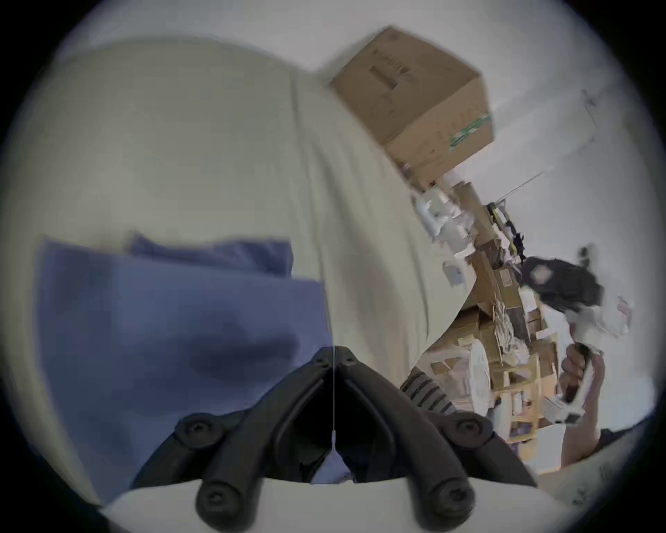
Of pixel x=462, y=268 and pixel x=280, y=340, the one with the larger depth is pixel x=462, y=268.
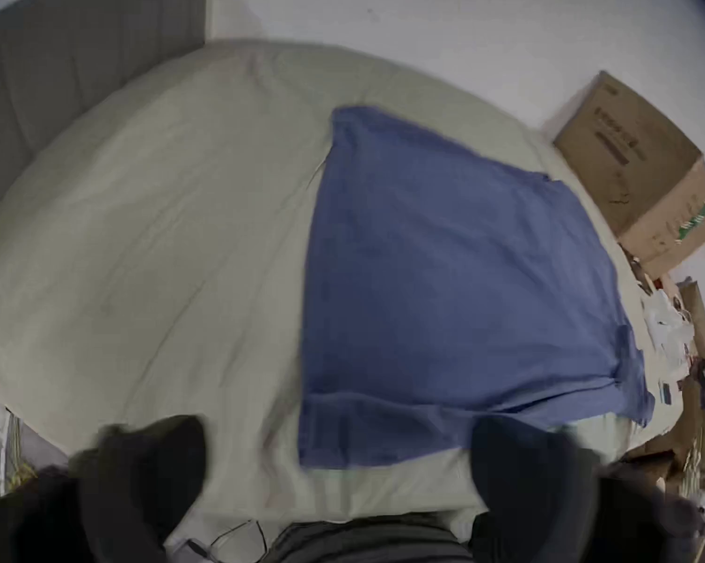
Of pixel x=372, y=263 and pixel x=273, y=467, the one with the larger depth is pixel x=372, y=263.
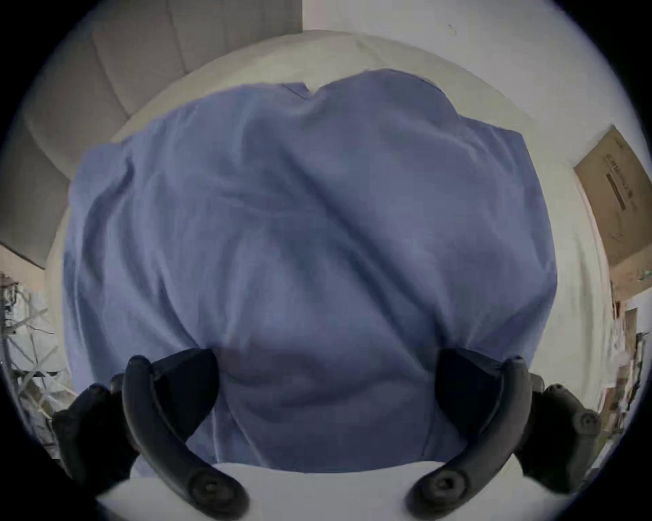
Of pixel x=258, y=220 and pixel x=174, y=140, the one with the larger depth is pixel x=174, y=140.
